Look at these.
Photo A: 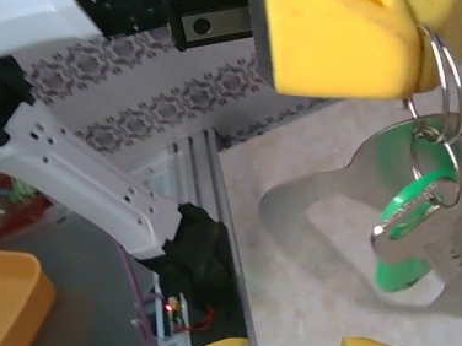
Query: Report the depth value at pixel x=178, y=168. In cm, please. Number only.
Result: 83.9
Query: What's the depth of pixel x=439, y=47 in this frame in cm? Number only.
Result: 8.8
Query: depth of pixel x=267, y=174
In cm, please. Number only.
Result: 74.8
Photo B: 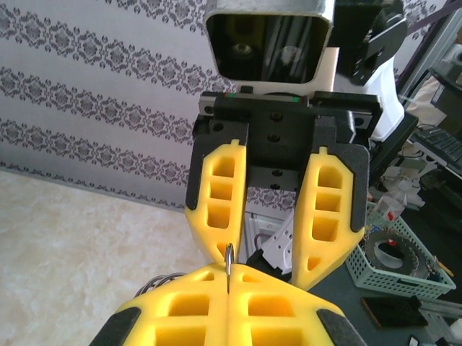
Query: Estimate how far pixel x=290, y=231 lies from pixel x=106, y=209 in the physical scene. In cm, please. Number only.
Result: 46.0
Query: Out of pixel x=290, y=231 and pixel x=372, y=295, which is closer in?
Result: pixel x=290, y=231
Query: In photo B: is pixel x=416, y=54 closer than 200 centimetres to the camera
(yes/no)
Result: yes
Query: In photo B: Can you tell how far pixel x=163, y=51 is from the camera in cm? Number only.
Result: 63.3
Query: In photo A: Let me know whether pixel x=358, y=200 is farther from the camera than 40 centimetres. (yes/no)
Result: yes
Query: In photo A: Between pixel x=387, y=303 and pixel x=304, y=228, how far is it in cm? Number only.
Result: 16.0
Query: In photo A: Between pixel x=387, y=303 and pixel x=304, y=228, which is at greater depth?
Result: pixel x=304, y=228
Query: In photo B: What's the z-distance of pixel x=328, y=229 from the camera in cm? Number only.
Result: 13.1
